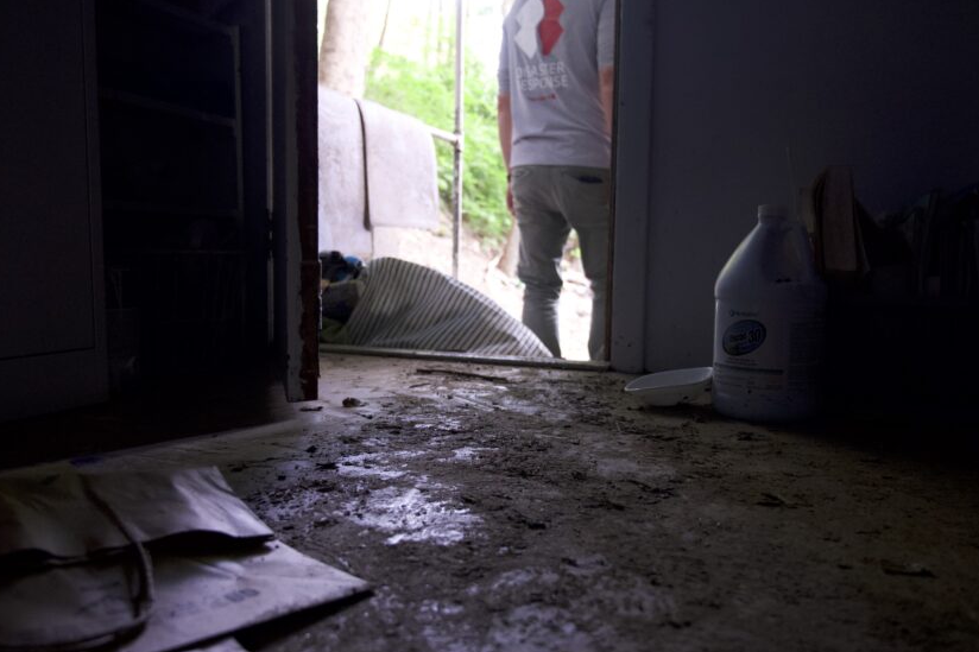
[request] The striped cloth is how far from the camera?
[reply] about 2.94 m
